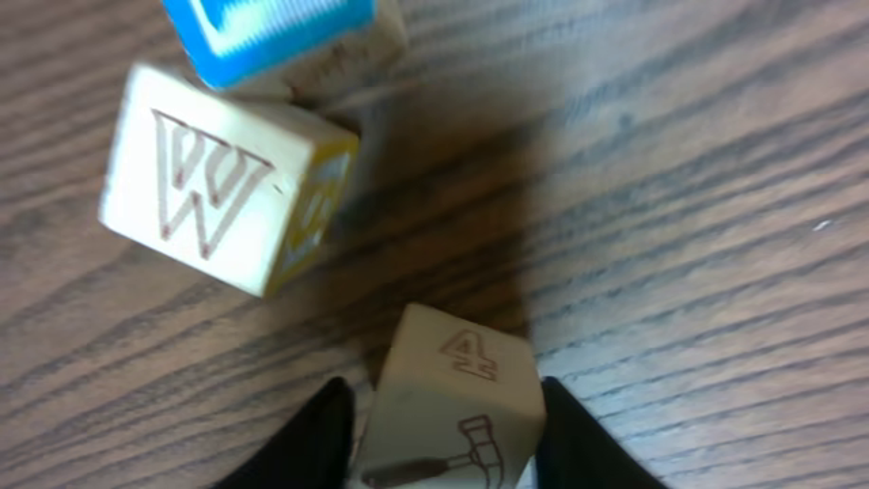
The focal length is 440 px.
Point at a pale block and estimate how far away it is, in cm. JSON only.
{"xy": [273, 48], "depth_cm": 6.4}
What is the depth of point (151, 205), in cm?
7.2
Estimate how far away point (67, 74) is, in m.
0.098
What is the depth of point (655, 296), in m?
0.099
